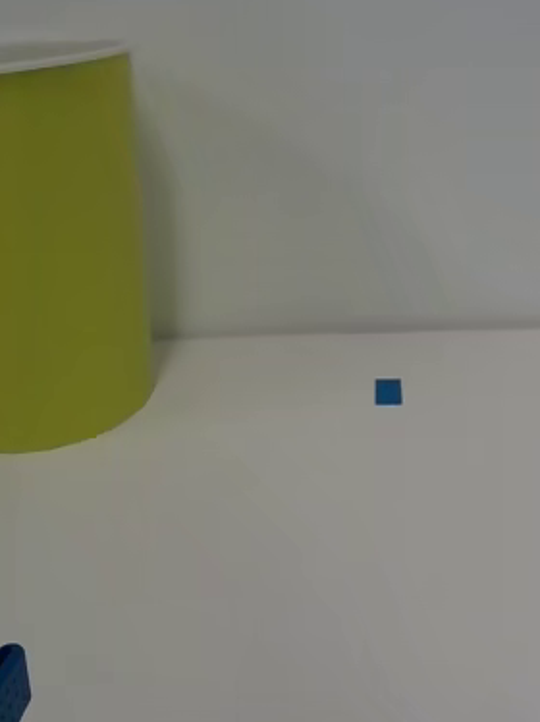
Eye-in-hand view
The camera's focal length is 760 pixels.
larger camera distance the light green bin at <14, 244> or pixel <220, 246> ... pixel <220, 246>
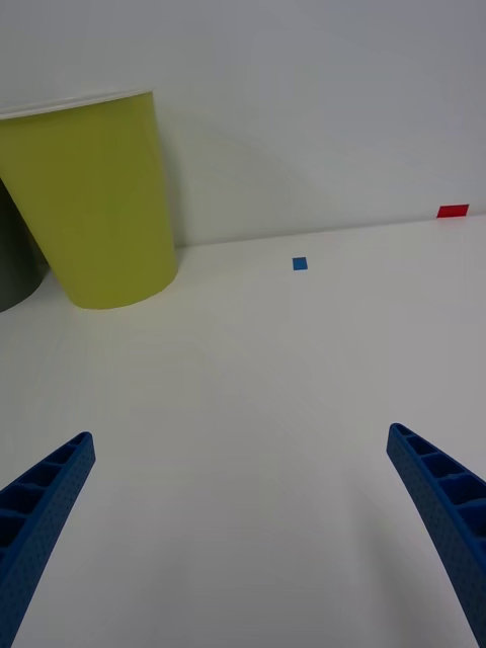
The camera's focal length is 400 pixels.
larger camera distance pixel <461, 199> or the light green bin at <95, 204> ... pixel <461, 199>
